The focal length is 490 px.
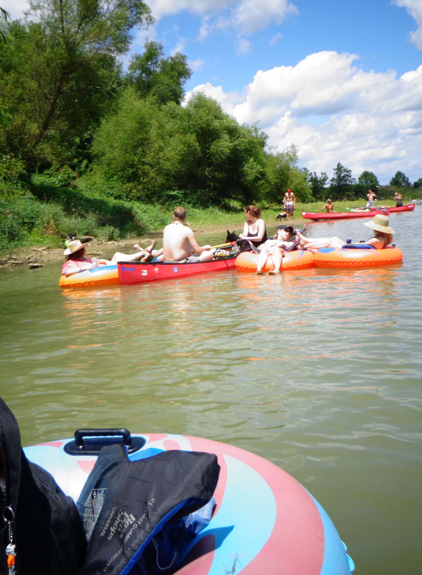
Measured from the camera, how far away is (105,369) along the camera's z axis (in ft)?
14.8

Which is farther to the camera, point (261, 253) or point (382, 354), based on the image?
point (261, 253)

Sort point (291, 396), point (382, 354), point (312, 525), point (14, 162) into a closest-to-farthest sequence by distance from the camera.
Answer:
point (312, 525), point (291, 396), point (382, 354), point (14, 162)

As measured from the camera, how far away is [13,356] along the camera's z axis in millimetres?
5121

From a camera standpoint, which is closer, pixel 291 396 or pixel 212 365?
pixel 291 396

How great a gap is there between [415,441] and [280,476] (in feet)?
4.41

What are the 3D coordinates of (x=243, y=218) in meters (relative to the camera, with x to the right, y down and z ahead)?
(1.89, -4.06, 28.92)

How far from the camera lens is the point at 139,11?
20.4 meters

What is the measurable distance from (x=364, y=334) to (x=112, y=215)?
1835 cm

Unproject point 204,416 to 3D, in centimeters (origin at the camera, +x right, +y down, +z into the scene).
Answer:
(-4, 89, 339)

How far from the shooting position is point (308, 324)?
5.39 meters

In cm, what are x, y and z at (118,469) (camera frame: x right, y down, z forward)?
(-30, 59, 161)

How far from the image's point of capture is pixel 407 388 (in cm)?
352

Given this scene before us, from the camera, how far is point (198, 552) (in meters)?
1.51

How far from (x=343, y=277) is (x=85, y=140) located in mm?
26405

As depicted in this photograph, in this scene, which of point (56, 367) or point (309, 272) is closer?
point (56, 367)

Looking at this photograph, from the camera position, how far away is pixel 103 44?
19.4 m

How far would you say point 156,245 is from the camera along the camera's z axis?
1786 cm

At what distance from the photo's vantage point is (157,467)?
1.52 meters

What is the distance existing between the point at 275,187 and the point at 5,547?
37.6 metres

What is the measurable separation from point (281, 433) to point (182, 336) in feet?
8.19

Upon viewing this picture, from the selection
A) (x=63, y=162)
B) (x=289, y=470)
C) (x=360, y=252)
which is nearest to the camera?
(x=289, y=470)

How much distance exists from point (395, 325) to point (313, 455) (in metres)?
2.71
